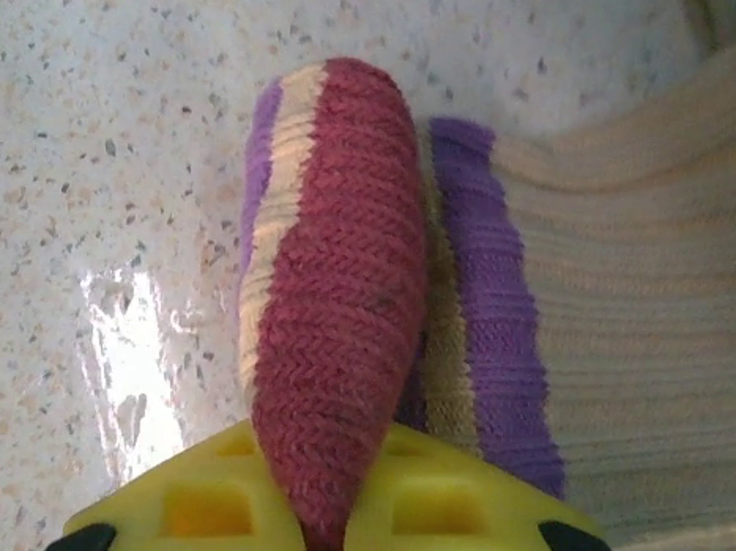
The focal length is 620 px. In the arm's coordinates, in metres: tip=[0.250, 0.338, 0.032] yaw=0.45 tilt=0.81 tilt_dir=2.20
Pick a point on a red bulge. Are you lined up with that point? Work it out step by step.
Red bulge: pixel (336, 282)
Going straight down, the gripper lands at: (348, 450)
Offset right in the picture ≈ 0.006 m
Offset up in the picture ≈ 0.021 m
Picture right, in the arm's axes = (cos(yaw), sin(yaw)) = (cos(0.45), sin(0.45)) = (0.900, 0.435)
Picture up, in the arm's axes = (-sin(yaw), cos(yaw)) = (-0.435, 0.900)
Move = offset right · picture right + offset up · picture up = 0.006 · (0.900, 0.435) + 0.021 · (-0.435, 0.900) = (-0.004, 0.022) m
Goal = tip + move = (0.250, 0.338) + (-0.004, 0.022) = (0.246, 0.360) m
Length of the move = √((-0.004)² + 0.022²) = 0.022 m
Lined up (within 0.02 m)? 0.022 ≥ 0.02, so no
